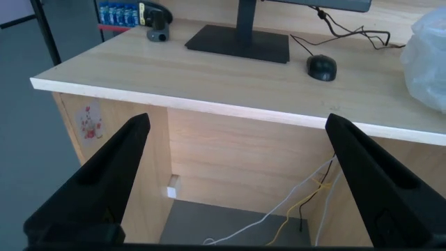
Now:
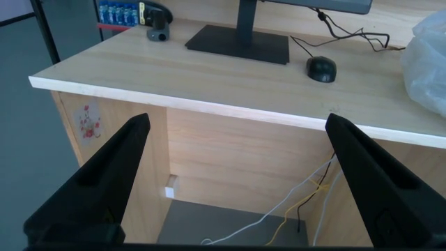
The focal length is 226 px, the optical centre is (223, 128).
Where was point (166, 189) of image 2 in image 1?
[168, 189]
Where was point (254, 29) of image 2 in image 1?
[254, 29]
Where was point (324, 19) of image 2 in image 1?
[324, 17]
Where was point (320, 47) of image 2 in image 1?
[320, 45]
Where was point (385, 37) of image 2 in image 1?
[385, 35]
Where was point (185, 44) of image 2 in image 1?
[185, 44]
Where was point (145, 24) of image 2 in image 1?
[146, 25]
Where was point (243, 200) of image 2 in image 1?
[245, 199]
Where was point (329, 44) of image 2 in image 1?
[329, 43]
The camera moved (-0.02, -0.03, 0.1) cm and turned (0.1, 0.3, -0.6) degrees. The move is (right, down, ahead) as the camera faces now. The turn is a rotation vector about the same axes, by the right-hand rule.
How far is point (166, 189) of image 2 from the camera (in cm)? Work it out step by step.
In image 1: (168, 189)
Lens distortion: small
Without the rotation = (168, 189) rotated by (-0.1, -0.3, 0.6) degrees = (166, 189)
Shift in x = 166 - 166 = 0 px, too small to triangulate
Estimated depth ≈ 108.7 cm
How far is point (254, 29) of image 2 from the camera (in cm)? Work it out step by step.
In image 1: (254, 29)
Lens distortion: small
Without the rotation = (254, 29) rotated by (-0.1, -0.3, 0.6) degrees = (254, 30)
Shift in y = 30 - 29 = 1 px, too small to triangulate
Estimated depth ≈ 66.4 cm
